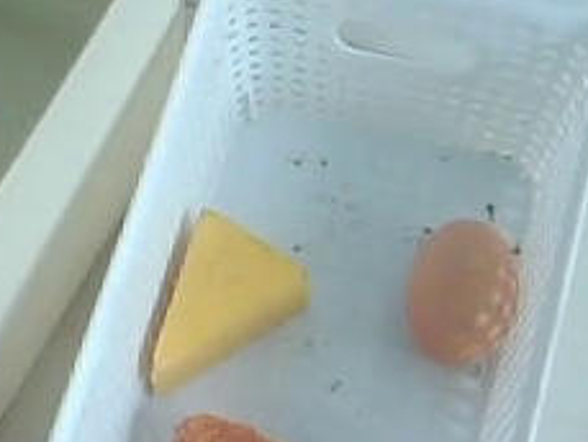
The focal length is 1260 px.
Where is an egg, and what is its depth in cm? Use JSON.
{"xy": [463, 276], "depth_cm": 46.3}
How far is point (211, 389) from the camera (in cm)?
49.5
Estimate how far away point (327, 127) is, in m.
0.529
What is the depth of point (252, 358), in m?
0.498
